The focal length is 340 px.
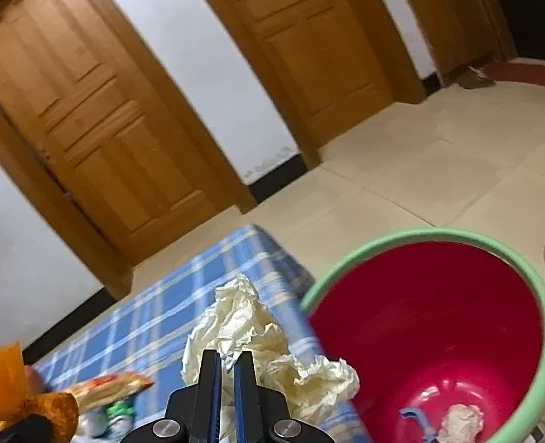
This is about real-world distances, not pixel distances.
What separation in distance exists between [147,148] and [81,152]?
39.9cm

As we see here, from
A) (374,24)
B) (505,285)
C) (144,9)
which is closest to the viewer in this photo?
(505,285)

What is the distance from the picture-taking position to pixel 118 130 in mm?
1760

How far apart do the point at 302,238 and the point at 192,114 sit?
2.693 ft

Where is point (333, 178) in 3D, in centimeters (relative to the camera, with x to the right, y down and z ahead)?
(31.2, -22.0, 173.2)

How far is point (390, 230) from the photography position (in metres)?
1.212

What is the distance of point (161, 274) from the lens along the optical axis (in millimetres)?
1822

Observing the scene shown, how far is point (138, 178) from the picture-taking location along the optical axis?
1.898m

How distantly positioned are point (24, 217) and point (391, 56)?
235.6cm

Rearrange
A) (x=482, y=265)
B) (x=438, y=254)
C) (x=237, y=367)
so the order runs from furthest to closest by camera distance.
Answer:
1. (x=438, y=254)
2. (x=482, y=265)
3. (x=237, y=367)

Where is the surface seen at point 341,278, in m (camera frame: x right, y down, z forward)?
(0.071, 0.056, 0.343)

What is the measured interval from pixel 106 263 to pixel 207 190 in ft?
2.399

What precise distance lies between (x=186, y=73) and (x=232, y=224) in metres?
0.839

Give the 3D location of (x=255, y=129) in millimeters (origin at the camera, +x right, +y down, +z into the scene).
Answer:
(-79, -486, 1770)

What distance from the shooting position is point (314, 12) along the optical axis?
1833 mm

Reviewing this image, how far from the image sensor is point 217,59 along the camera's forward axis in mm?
1582

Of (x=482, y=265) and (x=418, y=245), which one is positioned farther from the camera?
(x=418, y=245)

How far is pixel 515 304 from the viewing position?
0.249 m

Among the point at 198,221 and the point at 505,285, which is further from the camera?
the point at 198,221

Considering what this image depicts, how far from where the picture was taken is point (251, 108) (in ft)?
5.655

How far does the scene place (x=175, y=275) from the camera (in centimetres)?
46.7

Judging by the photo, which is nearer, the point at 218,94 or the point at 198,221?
the point at 218,94

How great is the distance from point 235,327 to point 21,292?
2114 millimetres
